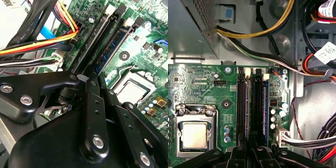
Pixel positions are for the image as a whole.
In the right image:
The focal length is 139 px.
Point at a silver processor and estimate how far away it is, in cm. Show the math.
Position in the image: (193, 134)
Edges: (194, 122), (194, 148)
Size in the image = 148 - 122 = 26 px
Real size ~ 3.2 cm
Depth = focal length * real size / size in the image = 139 * 3.2 / 26 = 17.1 cm
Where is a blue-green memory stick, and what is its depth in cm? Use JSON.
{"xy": [265, 105], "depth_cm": 15.5}
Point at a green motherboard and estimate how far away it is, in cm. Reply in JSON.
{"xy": [197, 80], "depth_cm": 17.5}
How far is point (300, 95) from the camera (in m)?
0.184
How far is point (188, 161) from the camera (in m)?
0.090
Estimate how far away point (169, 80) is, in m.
0.173
